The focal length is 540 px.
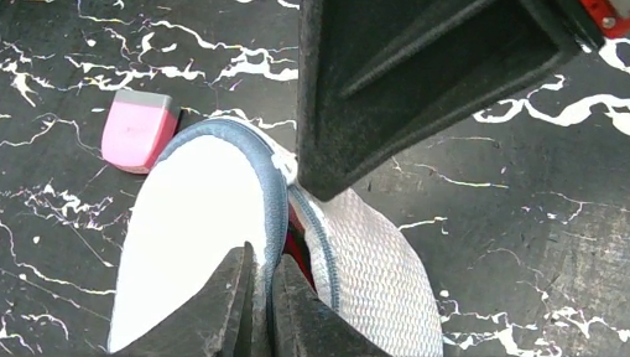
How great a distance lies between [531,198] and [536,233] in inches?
0.78

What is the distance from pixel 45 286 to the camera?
343 mm

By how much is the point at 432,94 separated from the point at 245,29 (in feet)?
0.87

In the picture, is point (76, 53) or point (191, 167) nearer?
point (191, 167)

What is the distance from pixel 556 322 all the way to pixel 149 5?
1.133ft

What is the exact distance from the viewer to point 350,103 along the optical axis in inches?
5.64

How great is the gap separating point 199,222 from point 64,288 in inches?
8.79

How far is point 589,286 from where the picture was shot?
292mm

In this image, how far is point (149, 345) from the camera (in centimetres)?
8.1

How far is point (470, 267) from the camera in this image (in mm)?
304

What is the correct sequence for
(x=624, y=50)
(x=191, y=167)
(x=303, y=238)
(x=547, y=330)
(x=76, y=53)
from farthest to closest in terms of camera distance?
1. (x=76, y=53)
2. (x=624, y=50)
3. (x=547, y=330)
4. (x=191, y=167)
5. (x=303, y=238)

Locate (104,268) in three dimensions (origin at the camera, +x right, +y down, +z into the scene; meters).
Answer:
(-0.139, 0.059, 0.340)

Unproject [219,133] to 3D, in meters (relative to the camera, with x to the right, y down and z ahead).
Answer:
(-0.032, -0.015, 0.175)

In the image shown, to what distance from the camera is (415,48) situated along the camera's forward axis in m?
0.13

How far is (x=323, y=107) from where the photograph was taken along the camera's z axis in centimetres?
14.4

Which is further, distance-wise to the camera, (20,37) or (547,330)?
(20,37)

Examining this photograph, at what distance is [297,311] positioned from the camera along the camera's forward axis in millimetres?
99

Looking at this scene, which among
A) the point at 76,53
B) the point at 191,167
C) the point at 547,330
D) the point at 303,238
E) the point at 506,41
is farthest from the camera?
the point at 76,53

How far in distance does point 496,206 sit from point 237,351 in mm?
252

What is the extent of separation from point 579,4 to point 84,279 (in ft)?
1.06

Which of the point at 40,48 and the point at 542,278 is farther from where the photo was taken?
the point at 40,48

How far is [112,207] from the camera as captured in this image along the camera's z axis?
1.158 feet

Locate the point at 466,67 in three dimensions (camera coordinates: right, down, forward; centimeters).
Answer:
(3.7, -2.7, 13.7)
